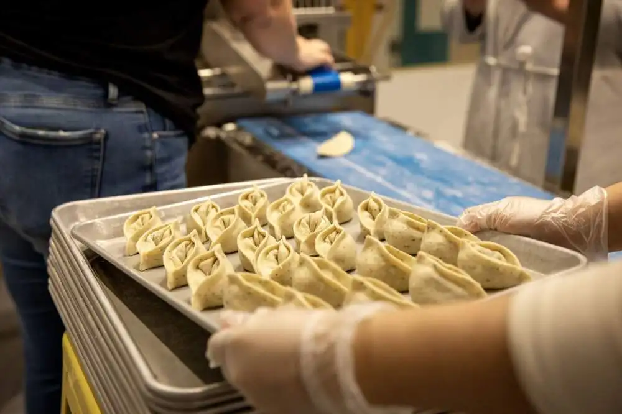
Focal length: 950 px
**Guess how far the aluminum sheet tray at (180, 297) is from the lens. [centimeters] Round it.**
Somewhere near 108cm.

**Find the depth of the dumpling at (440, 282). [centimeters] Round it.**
I'd estimate 101cm.

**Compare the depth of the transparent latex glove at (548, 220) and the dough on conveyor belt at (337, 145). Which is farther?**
The dough on conveyor belt is the farther one.

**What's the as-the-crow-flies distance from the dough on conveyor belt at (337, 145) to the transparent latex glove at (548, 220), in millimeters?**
Looks like 679mm.

